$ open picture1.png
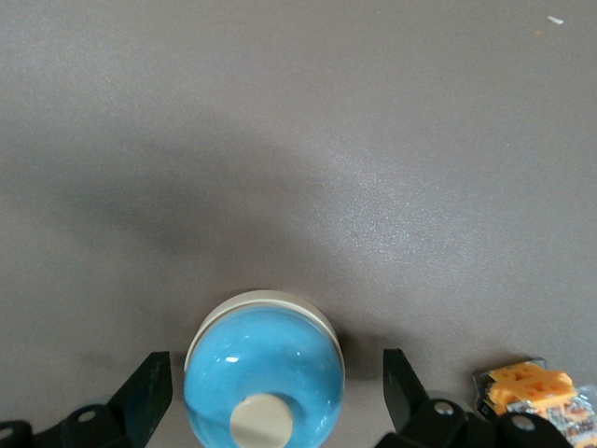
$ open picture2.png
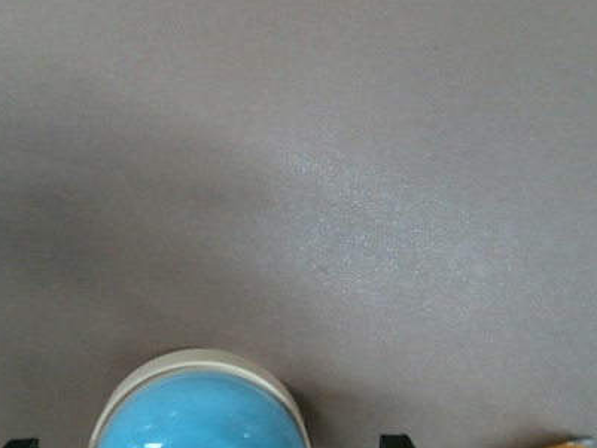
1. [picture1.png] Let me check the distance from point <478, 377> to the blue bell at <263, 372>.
About 9.6 centimeters
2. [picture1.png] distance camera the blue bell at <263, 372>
About 11.7 centimeters
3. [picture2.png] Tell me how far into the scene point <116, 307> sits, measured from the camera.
About 16.4 centimeters
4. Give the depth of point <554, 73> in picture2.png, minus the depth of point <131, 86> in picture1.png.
3.5 centimeters
